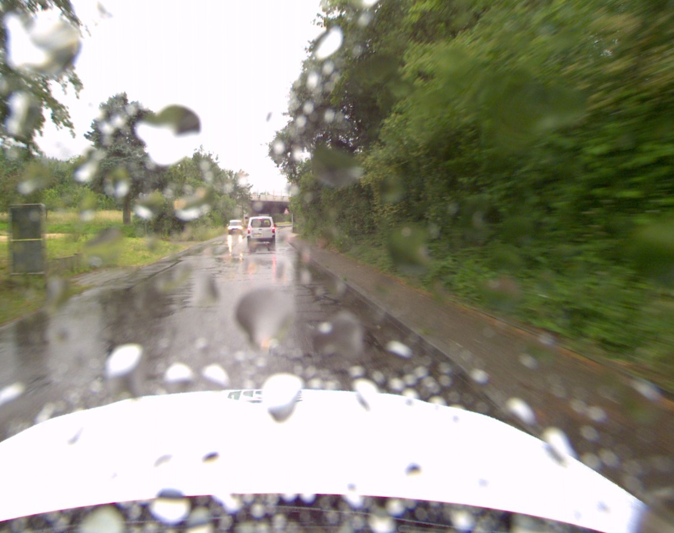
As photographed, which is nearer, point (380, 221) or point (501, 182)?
point (501, 182)

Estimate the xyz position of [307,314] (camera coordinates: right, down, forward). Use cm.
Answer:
(-54, 76, 756)

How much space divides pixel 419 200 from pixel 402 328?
5381 millimetres

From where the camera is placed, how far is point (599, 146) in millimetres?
4974

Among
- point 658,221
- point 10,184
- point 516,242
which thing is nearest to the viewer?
point 658,221

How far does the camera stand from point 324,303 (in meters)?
8.29

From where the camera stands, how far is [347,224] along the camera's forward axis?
18267 millimetres

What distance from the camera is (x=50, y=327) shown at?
10.0 meters

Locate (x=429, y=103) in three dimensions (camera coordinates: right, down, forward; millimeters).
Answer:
(1396, -2524, 7234)

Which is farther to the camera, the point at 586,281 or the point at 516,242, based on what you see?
the point at 516,242

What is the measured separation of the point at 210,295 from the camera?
9357mm

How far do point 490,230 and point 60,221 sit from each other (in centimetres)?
3780

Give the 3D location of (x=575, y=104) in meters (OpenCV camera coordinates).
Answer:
(2.69, -1.88, 5.65)

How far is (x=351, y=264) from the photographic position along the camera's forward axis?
14.2 metres

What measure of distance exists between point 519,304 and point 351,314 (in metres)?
2.40

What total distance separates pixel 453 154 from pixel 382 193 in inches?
193

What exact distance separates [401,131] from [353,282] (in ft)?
11.2

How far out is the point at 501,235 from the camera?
25.8 ft

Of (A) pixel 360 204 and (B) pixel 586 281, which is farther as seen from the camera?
(A) pixel 360 204

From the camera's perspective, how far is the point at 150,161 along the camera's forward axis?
36672 mm

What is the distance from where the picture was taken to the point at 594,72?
16.7 feet

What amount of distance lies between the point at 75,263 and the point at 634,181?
47.2ft

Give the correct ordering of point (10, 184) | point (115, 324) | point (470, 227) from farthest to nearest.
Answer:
1. point (10, 184)
2. point (470, 227)
3. point (115, 324)
